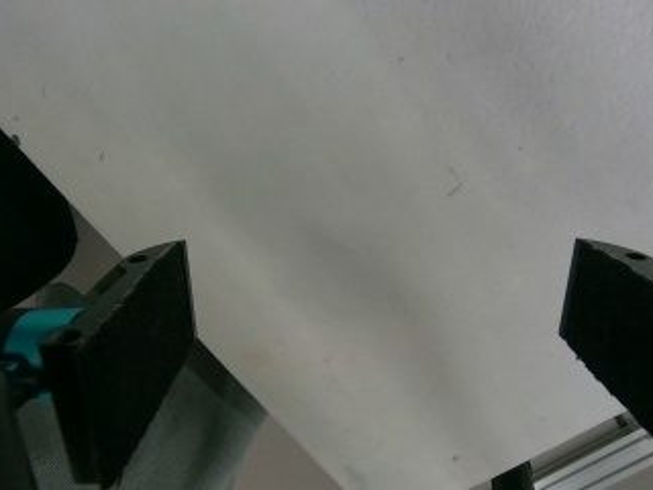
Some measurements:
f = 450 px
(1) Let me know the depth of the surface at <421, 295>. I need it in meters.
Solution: 0.139 meters
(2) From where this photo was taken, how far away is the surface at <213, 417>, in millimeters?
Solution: 206 millimeters
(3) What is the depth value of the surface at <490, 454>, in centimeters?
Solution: 15.5 centimeters
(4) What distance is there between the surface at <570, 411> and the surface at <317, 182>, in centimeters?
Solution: 11.6 centimeters
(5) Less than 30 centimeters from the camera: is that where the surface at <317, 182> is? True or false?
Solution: true
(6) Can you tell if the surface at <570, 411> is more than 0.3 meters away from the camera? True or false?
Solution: false
